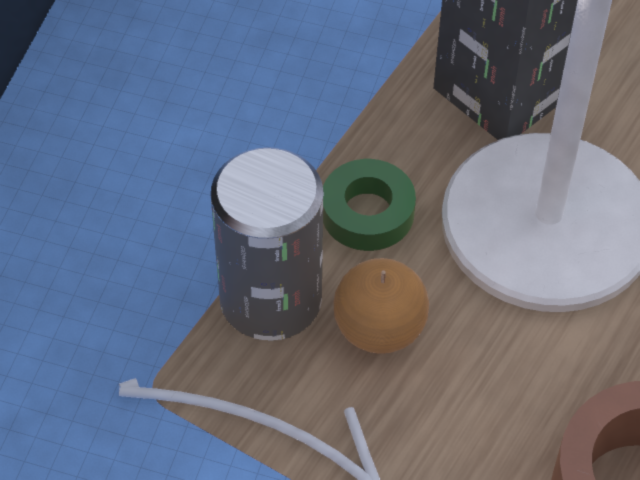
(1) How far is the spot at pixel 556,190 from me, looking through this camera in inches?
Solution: Approximately 39.2 inches.
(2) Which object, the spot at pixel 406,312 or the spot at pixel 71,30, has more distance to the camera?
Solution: The spot at pixel 71,30.
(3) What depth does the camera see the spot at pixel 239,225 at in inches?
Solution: Approximately 35.2 inches.
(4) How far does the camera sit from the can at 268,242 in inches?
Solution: Approximately 35.3 inches.
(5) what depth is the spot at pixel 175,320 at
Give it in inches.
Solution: Approximately 39.4 inches.
